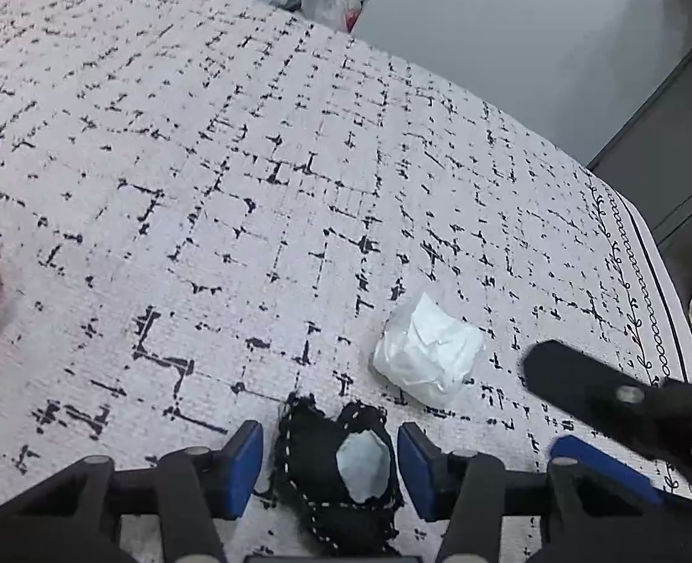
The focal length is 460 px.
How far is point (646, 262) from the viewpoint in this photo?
16.06 inches

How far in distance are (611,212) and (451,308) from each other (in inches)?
12.55

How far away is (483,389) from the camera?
219mm

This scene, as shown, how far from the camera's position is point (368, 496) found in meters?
0.14

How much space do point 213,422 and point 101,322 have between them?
0.06 meters

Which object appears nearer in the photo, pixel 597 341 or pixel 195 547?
pixel 195 547

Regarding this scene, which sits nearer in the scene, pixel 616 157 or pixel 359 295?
pixel 359 295

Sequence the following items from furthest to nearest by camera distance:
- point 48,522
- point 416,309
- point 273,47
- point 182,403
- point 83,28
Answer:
point 273,47 > point 83,28 > point 416,309 > point 182,403 > point 48,522

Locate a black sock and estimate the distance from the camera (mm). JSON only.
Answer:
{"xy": [320, 504], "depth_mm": 137}

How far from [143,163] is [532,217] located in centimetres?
28.9

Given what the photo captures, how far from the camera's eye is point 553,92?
1.27 m

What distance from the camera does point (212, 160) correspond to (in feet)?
0.78

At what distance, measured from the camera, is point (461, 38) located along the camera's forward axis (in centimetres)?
121.8

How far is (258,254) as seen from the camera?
211mm

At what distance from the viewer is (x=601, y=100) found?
1.24m

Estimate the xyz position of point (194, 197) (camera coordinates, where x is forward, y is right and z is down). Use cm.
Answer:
(21.6, -7.4, -4.2)

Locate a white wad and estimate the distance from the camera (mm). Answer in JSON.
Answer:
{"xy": [429, 351], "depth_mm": 188}

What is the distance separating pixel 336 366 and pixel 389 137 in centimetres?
20.0

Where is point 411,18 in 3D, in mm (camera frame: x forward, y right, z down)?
(1202, 199, -789)

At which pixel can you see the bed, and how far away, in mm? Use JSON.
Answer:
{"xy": [227, 171], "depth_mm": 238}
